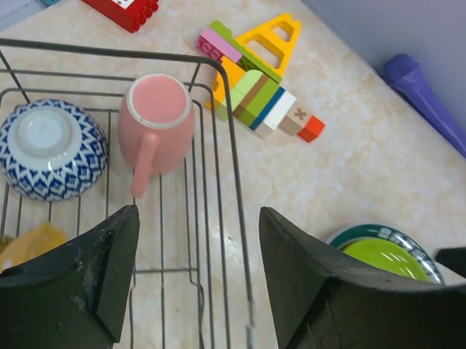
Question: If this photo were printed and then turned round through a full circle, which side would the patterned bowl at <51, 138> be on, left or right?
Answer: left

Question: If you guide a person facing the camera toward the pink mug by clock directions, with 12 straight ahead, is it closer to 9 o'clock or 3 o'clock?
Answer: 3 o'clock

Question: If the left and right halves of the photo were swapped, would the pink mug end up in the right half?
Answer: yes

